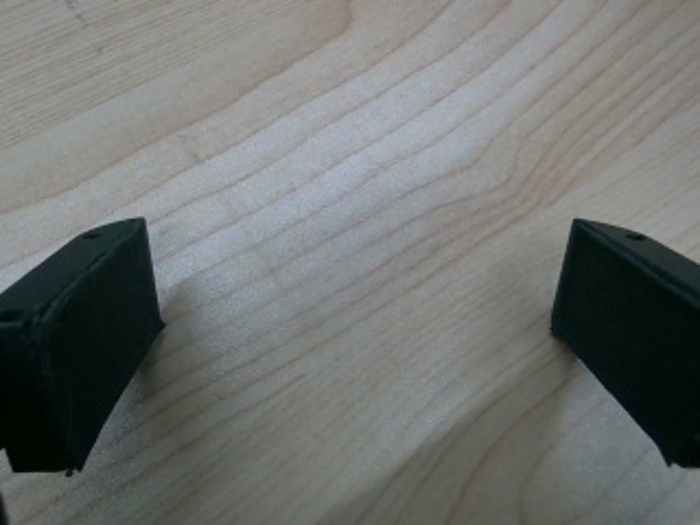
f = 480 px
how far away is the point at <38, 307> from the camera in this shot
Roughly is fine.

roughly 62 mm

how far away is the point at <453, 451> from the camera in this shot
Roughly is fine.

roughly 96 mm

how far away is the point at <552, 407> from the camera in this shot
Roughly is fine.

roughly 101 mm

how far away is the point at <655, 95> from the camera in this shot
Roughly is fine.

roughly 137 mm

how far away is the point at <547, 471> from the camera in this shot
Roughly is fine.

roughly 96 mm

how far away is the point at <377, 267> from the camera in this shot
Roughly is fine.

roughly 111 mm

